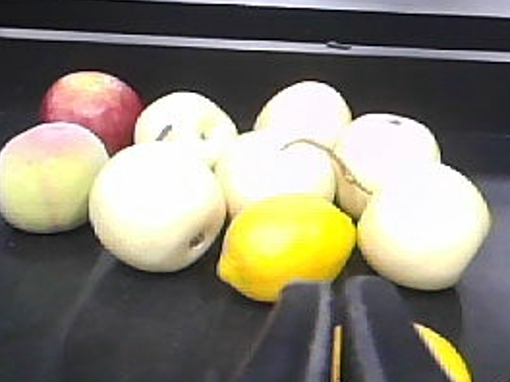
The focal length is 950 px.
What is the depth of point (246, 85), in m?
0.827
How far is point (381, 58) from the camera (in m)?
0.815
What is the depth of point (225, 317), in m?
0.585
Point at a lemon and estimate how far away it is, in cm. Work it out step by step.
Location: (290, 238)
Endpoints: (218, 269), (348, 220)
Size in the image = √((348 − 218)² + (269 − 220)²) = 139 px
Actual size ≈ 8.6 cm
Depth = focal length × actual size ÷ size in the image = 950 × 8.6 ÷ 139 = 58.8 cm
